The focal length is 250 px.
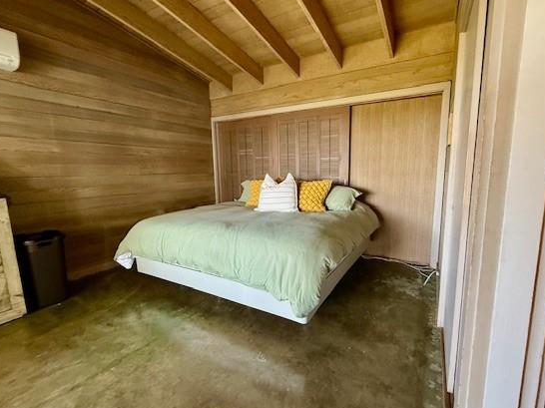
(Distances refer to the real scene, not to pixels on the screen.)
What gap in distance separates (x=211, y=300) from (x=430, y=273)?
7.26 ft

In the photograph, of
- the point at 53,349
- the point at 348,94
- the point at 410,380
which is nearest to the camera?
the point at 410,380

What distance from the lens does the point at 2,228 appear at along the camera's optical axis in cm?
194

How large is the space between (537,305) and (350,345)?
1269 mm

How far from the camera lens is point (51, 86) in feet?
8.20

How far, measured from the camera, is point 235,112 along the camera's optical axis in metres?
3.74

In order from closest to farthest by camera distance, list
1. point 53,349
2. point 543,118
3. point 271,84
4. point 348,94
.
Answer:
point 543,118 → point 53,349 → point 348,94 → point 271,84

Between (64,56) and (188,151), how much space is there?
5.04 ft

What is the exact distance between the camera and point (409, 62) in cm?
251

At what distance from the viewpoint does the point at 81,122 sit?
106 inches

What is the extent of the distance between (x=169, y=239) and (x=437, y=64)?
296 centimetres

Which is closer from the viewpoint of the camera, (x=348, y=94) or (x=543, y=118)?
(x=543, y=118)

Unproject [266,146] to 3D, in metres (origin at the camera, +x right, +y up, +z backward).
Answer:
(-0.07, 0.82, -3.63)

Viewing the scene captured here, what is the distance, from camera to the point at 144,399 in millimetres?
1287

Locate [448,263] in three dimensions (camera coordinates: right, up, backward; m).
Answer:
(1.15, -0.39, -1.57)

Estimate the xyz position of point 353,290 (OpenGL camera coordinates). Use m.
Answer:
(0.75, -0.79, -2.26)

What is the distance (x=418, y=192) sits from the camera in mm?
2698

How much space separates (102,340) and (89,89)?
7.89ft

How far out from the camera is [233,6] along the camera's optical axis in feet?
7.04

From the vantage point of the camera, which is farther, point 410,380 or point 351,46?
point 351,46

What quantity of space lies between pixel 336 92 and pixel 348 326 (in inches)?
98.0

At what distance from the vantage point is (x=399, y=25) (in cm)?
240
